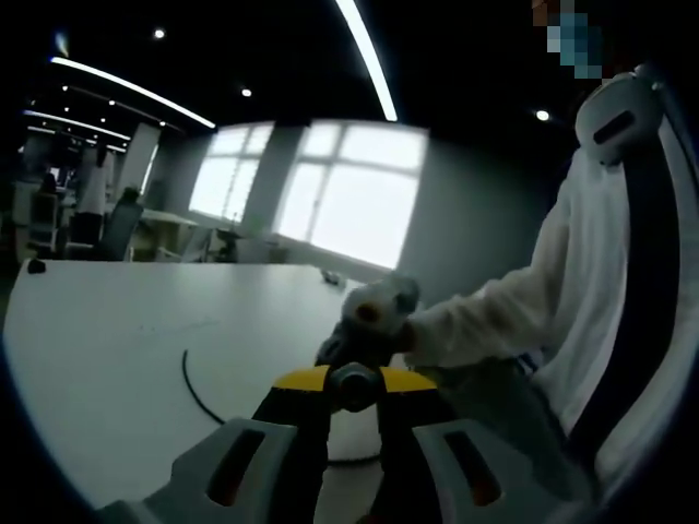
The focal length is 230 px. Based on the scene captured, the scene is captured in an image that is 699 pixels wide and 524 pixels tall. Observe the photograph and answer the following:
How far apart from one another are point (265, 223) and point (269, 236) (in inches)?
7.56

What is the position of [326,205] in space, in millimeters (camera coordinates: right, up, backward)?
(-325, 703, -2745)

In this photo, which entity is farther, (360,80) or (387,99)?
(360,80)

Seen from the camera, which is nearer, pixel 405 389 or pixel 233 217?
pixel 405 389

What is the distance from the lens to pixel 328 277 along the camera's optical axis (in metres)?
1.778

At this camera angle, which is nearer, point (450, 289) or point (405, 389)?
point (405, 389)

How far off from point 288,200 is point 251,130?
157.4 cm

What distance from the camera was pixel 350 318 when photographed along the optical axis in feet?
0.887

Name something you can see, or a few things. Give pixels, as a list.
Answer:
- cable gland (355,384)

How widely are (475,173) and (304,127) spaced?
91.27 inches

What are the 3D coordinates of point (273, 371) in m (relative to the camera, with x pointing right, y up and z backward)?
(-0.184, -0.251, -0.473)

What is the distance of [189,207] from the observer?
351.3 centimetres

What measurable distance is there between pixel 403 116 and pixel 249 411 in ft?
9.967

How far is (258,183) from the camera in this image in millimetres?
2997

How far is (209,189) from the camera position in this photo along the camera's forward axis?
3.341m

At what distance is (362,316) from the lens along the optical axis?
260mm

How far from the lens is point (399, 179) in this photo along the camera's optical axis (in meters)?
2.474

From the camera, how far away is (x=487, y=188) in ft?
6.999
